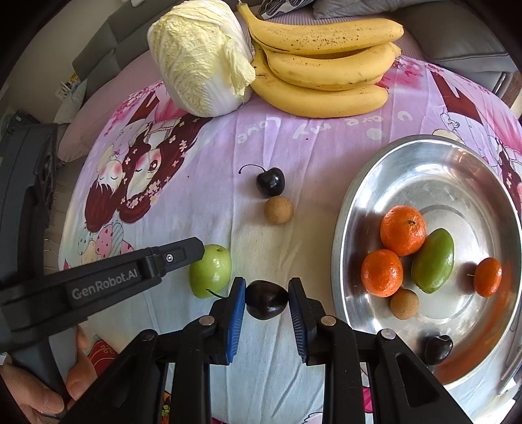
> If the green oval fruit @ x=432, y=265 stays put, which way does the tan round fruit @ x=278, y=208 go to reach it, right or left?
right
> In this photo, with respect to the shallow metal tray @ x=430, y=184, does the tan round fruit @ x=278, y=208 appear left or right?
left
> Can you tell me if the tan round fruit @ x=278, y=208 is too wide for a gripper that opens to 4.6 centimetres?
No
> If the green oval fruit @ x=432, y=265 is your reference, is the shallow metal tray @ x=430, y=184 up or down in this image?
up
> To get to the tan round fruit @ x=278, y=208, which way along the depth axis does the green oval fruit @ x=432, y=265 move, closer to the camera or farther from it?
farther
